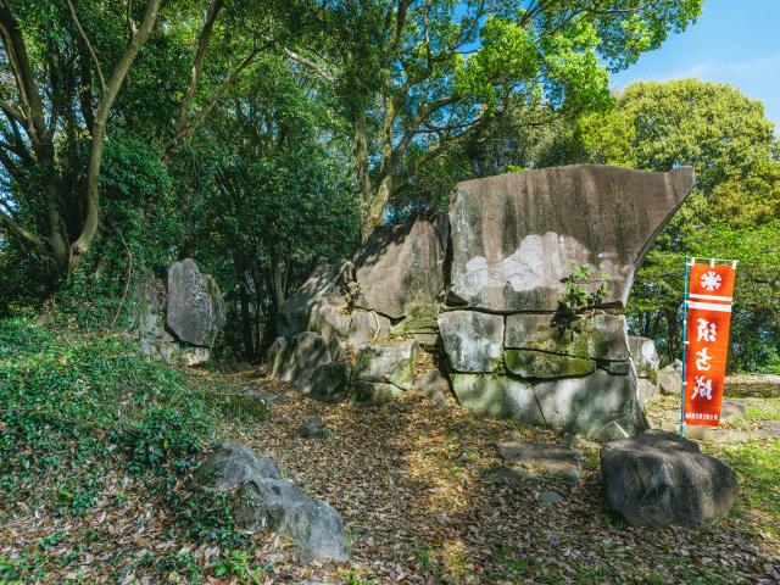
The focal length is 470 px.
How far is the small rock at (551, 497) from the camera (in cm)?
503.1
